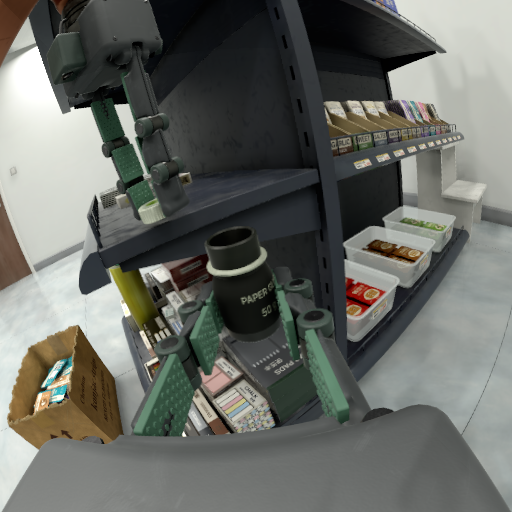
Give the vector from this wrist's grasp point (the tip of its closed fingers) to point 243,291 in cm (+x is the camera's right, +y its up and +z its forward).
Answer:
(-0.2, 1.0, -2.0)

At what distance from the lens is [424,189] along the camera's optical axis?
3.960 ft

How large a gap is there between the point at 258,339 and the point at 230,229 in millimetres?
72

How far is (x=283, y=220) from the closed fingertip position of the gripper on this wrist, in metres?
0.21

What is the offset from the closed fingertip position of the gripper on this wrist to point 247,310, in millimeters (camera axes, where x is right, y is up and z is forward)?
(0, -1, -16)

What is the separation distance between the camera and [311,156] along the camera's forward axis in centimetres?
35.2

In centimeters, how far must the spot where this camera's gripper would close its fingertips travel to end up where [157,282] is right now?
91.1

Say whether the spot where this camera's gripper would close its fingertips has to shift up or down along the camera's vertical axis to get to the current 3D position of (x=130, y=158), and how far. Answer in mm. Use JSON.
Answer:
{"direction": "up", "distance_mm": 124}

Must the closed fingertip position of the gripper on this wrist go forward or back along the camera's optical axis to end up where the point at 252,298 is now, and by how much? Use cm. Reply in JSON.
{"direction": "back", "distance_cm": 1.9}

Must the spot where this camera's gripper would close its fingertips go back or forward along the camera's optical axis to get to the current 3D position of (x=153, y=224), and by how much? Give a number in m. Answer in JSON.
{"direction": "forward", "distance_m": 0.092}

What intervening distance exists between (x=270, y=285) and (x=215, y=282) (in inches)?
1.28

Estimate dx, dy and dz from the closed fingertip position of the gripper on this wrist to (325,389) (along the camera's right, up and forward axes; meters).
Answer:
(0.027, -0.012, -0.093)

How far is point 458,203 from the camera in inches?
41.89

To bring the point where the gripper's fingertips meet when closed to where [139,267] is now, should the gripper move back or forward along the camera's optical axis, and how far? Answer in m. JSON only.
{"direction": "forward", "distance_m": 0.093}

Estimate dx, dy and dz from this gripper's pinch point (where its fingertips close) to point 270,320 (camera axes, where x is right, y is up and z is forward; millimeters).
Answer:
(14, -10, -7)

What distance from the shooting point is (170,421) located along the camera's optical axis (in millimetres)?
80

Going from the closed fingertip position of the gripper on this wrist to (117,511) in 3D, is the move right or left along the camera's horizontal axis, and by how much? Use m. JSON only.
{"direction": "left", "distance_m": 0.018}

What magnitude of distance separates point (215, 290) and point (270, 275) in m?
0.03

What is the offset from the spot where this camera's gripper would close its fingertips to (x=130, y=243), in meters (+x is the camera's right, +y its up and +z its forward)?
(-0.117, 0.042, 0.071)

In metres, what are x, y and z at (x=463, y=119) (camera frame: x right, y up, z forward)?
(1.264, 0.832, 1.108)
